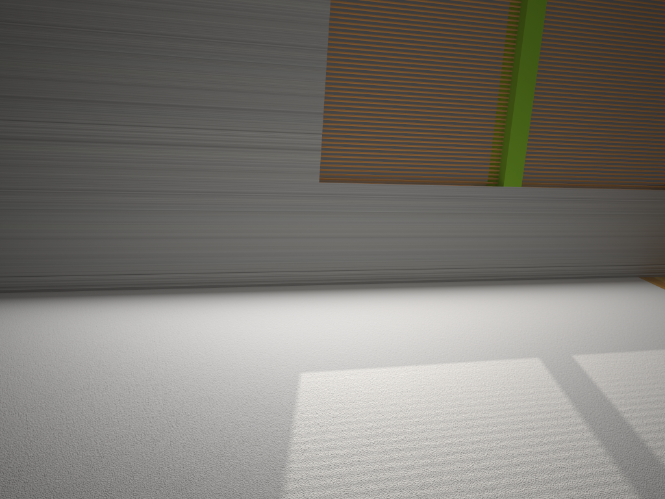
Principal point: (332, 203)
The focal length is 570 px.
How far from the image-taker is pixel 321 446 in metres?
2.05

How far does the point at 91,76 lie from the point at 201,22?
0.66 m

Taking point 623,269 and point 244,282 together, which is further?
point 623,269

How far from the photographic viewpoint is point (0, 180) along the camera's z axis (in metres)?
3.08

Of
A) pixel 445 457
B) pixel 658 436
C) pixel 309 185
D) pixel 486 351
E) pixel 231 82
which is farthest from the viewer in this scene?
pixel 309 185

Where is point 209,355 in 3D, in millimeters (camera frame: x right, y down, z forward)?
(-571, 703, 2664)

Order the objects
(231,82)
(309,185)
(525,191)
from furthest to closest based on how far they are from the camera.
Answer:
(525,191) > (309,185) > (231,82)

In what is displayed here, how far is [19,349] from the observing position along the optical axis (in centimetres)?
259

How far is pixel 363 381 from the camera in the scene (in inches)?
99.5

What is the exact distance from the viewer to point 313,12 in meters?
3.29

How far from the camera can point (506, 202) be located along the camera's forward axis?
3.87 metres

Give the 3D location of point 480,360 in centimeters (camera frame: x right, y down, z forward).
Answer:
(72, 76, 280)

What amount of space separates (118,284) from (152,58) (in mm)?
1312

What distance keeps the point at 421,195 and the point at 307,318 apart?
113cm

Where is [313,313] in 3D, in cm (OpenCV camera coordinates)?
(-11, 62, 322)

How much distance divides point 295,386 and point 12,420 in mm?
1065

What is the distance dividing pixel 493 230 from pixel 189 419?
2.46 metres

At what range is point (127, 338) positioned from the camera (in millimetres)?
2776

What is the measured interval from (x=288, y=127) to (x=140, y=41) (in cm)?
93

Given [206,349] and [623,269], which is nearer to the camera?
[206,349]

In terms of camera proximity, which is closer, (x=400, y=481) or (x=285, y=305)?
(x=400, y=481)

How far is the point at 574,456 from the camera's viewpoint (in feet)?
6.88

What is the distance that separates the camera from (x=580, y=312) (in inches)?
138
